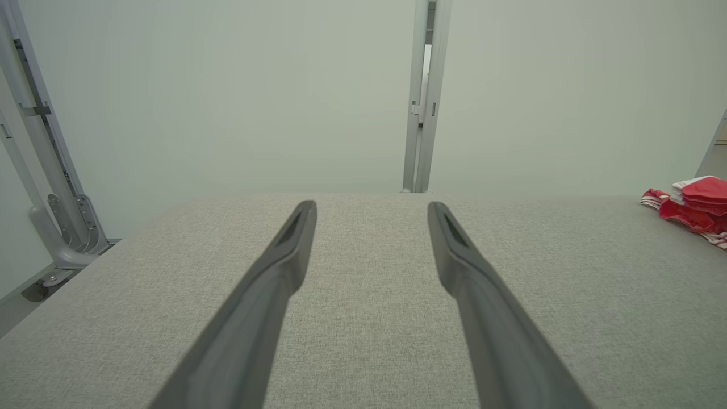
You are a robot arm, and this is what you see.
**How far is point (x=56, y=118) from me, looking through this camera in centimetres? No need to be exact. Just the number.**
73

**Distance from point (x=469, y=192) to point (x=525, y=291) in centimetres? No need to be exact. Just the number.**
61

**Find the depth of point (x=525, y=291). In centimetres, please. No need to be exact. Just the number.**
29

**Is point (x=643, y=380) nearer to the camera than point (x=469, y=192), or the other way round?**
point (x=643, y=380)

**What distance is there between point (x=643, y=380) and point (x=507, y=212) in centimetres? No need to be exact. Just the number.**
27

**If you measured straight from point (x=488, y=93) to point (x=192, y=44) with a ruler, what would you get in centimetres? No need to be exact. Just the number.**
77

**Point (x=488, y=93) closer than 40 cm to the lens?**
no

**When you look at this photo, can you tell me which of the two, point (x=507, y=212) or point (x=192, y=44), is positioned farther away from the camera that took it?**
point (x=192, y=44)

